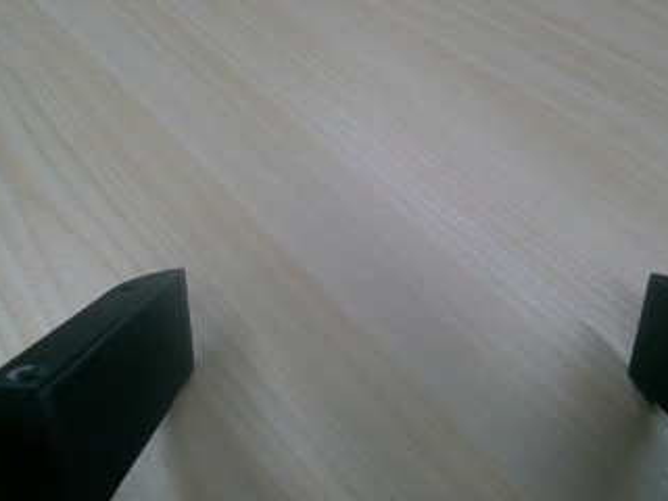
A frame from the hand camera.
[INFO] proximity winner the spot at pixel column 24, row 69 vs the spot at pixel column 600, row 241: the spot at pixel column 600, row 241
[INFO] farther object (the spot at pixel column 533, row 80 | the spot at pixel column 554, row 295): the spot at pixel column 533, row 80
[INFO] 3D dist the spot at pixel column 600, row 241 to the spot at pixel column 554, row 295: 2 centimetres
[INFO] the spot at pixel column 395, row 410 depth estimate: 9 centimetres
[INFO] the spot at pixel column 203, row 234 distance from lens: 12 centimetres
